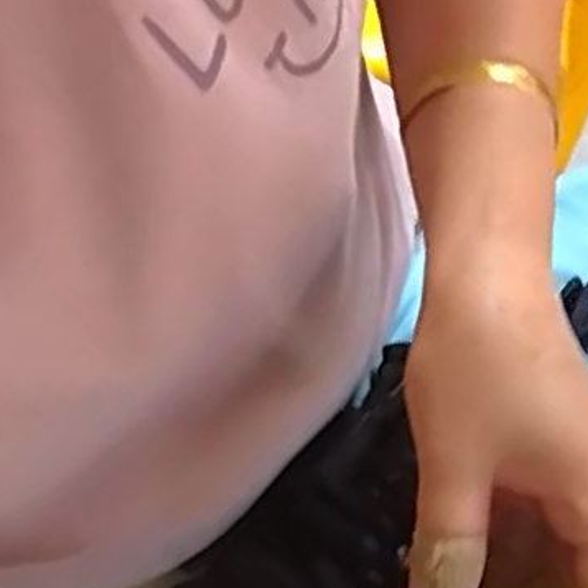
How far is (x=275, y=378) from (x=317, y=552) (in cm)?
12.3

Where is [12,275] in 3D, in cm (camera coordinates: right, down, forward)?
(-6.0, -0.3, 22.3)

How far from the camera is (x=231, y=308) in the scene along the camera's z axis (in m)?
0.27

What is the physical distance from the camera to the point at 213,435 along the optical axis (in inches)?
13.60

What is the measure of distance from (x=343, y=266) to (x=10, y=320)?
12.1 cm

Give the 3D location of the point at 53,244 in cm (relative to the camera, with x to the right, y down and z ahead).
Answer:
(-5.1, -1.0, 22.3)

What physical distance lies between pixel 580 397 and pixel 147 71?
0.449 ft

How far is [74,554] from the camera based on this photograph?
14.04 inches

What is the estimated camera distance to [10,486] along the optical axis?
278mm

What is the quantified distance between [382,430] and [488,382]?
8.46 inches

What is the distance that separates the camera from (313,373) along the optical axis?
1.185ft

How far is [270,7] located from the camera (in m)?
0.23

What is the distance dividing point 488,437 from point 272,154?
0.09 metres

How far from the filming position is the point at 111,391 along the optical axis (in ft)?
0.85

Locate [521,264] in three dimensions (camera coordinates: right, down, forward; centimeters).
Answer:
(6.5, -0.8, 27.0)

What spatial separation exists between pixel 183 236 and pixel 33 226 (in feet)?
0.11

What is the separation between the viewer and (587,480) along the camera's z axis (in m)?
0.25

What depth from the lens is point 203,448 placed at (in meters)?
0.35
